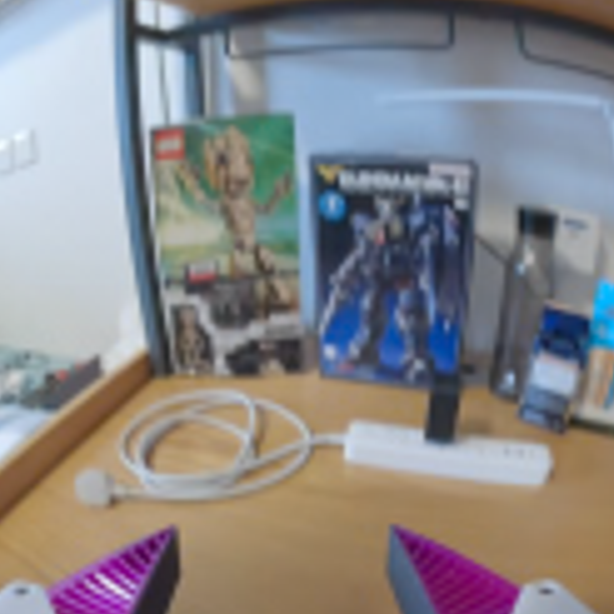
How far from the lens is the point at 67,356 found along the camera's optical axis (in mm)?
1018

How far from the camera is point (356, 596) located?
11.14 inches

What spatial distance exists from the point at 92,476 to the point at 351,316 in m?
0.361

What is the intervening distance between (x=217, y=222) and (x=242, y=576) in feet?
1.384

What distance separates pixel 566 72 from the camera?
49.9 centimetres

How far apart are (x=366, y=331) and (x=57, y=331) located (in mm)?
850

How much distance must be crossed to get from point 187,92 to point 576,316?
2.136 feet

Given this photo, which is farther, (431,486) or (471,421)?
(471,421)

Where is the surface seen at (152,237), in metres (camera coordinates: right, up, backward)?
(-0.207, 0.099, -0.563)

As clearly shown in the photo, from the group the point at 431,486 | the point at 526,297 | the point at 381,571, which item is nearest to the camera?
the point at 381,571

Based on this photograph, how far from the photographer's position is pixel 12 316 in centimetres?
105.6

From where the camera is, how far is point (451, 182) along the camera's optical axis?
45.2 cm

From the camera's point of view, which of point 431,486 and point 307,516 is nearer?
point 307,516

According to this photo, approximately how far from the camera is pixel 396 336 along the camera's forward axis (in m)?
0.548

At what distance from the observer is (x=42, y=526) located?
336 millimetres

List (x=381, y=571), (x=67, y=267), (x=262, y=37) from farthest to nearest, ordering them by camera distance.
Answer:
(x=67, y=267)
(x=262, y=37)
(x=381, y=571)

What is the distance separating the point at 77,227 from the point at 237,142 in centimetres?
54.5

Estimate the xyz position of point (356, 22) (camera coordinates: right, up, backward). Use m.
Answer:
(0.085, 0.450, -0.571)

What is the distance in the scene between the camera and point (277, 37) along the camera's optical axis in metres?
0.616

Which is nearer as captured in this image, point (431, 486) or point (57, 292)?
point (431, 486)

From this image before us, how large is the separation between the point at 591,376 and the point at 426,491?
0.274 meters

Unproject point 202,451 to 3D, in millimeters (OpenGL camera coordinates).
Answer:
(-117, -161, -461)

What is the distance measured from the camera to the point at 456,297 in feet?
1.650
